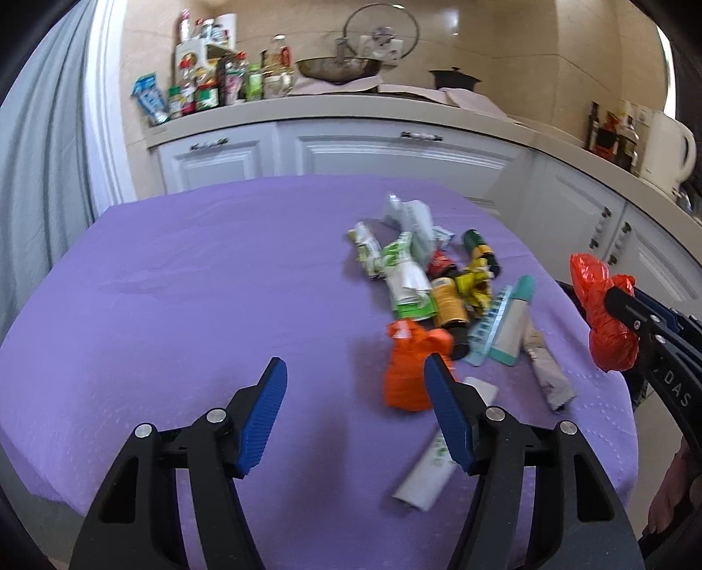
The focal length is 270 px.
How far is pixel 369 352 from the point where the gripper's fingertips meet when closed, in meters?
0.05

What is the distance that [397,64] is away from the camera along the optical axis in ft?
2.84

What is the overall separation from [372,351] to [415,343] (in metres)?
0.04

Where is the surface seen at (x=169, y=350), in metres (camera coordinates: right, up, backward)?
(-0.145, -0.043, -0.171)

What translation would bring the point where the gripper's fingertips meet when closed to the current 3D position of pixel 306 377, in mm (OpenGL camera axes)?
(-31, -18, -36)

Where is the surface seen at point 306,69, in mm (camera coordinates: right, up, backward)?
(-163, 763, -666)

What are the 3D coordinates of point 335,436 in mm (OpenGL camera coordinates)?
(-11, -80, -136)

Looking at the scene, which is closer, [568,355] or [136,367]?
[136,367]

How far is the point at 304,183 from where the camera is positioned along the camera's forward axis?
1.465ft

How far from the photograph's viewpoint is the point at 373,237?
10.98 inches

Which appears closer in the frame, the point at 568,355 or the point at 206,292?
the point at 568,355

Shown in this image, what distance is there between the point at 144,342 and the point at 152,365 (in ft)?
0.10

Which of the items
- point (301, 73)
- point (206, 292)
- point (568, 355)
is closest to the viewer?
point (568, 355)

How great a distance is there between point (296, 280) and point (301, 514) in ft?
0.62

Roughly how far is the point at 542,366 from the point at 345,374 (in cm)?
14.5

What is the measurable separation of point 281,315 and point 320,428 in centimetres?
9.9

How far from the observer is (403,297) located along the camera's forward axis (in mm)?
203

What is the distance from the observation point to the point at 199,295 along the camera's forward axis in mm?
221

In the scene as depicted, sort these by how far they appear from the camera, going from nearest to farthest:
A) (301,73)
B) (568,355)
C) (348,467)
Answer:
(348,467) → (568,355) → (301,73)

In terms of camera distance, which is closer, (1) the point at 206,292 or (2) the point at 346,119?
(1) the point at 206,292

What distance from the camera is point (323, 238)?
0.30 meters

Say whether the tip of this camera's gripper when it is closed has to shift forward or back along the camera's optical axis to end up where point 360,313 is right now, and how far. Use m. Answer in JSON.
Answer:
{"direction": "forward", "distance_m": 0.082}

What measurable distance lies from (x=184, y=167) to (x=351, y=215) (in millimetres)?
634

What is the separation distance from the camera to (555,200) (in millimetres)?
618

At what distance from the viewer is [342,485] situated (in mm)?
114

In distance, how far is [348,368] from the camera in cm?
17.3

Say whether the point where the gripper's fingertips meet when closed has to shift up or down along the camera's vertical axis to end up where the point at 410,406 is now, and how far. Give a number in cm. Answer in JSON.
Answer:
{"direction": "down", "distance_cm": 2.8}
